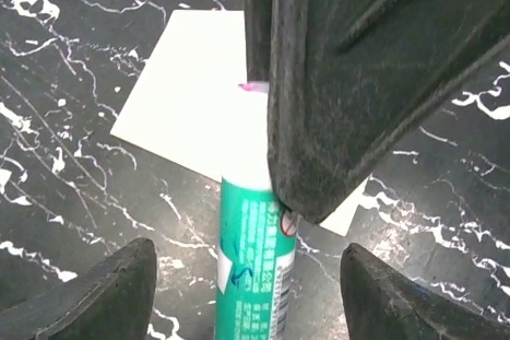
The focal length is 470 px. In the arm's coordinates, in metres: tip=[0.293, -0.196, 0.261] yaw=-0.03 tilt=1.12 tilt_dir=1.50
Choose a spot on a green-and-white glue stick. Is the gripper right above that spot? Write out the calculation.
Green-and-white glue stick: pixel (257, 245)
Spot straight below the gripper: (246, 248)
Offset right in the picture ≈ -0.001 m
Offset up in the picture ≈ -0.004 m
Picture right, in the arm's axes = (cos(yaw), sin(yaw)) = (cos(-0.03), sin(-0.03)) = (1.000, -0.030)
Picture up, in the arm's axes = (-sin(yaw), cos(yaw)) = (0.030, 1.000)
Move = offset right × picture right + offset up × picture up = -0.001 × (1.000, -0.030) + (-0.004) × (0.030, 1.000) = (-0.001, -0.004) m
New position = tip + move = (0.293, -0.196) + (-0.001, -0.004) = (0.292, -0.200) m
Length of the move = √((-0.001)² + (-0.004)²) = 0.004 m
Lined up (within 0.02 m)? 0.004 < 0.02, so yes
